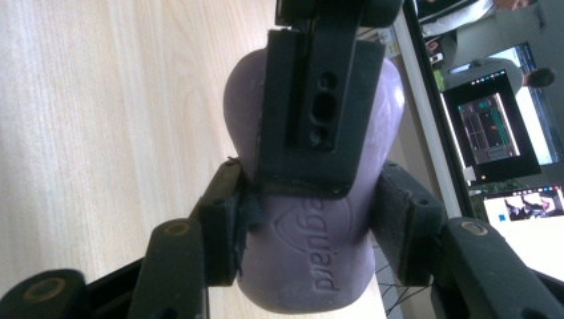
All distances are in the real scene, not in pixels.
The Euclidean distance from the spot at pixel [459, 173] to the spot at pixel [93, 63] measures 95.1 centimeters.
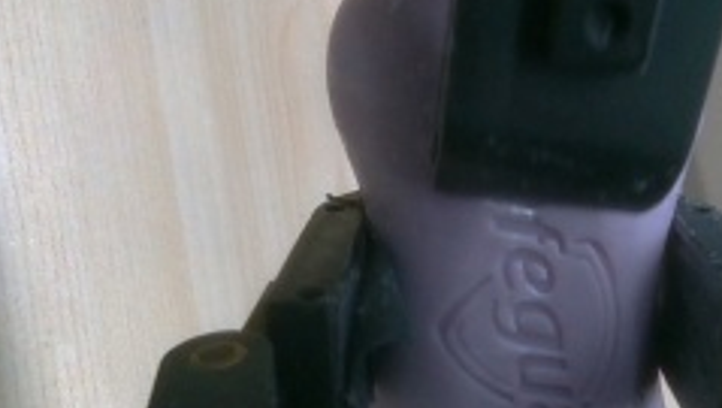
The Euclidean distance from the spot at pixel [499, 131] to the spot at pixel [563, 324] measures 2.4 centimeters.
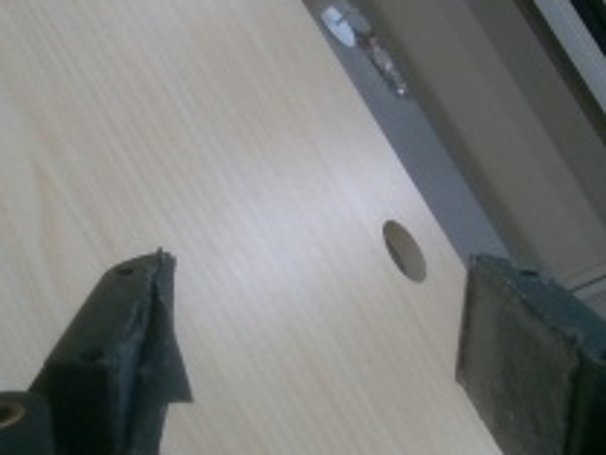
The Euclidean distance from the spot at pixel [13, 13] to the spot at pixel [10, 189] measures 9.5 centimeters.
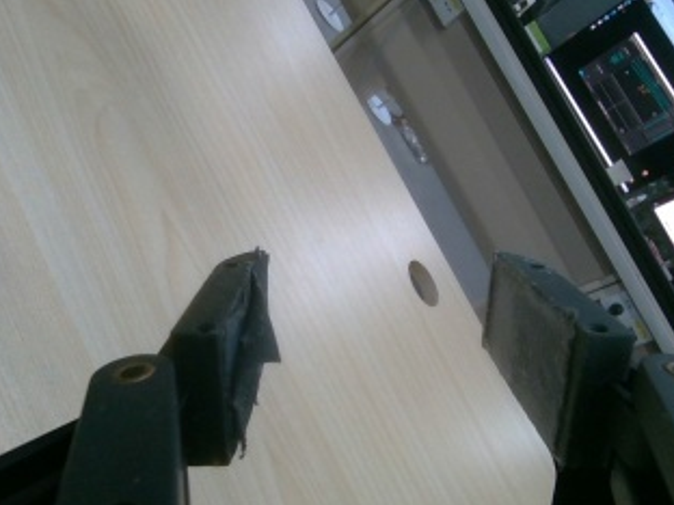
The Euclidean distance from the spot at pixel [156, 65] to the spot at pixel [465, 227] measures 86.6 centimeters.
